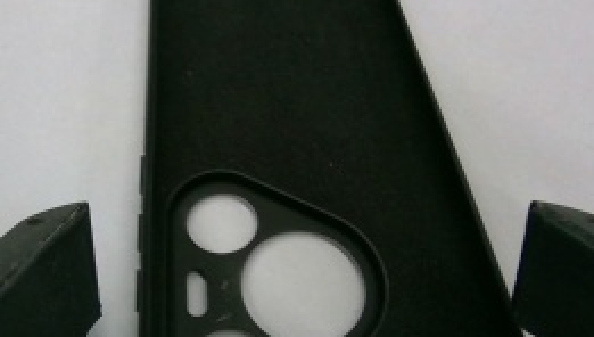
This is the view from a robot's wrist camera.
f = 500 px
The picture puts the spot at [262, 140] at a depth of 13.7 cm.
The z-distance from the camera to the spot at [190, 208] is 12.3 cm.
The camera sees the spot at [308, 192] at a depth of 12.9 cm.
Of the spot at [474, 240] and the spot at [101, 1], nearest the camera position is the spot at [474, 240].
The distance from the camera to the spot at [545, 158] comes out to 14.4 cm.
In this image, the depth of the spot at [249, 165] is roughly 13.2 cm.
A string stretched from the spot at [474, 240] to the spot at [101, 1] would measure 13.6 cm.
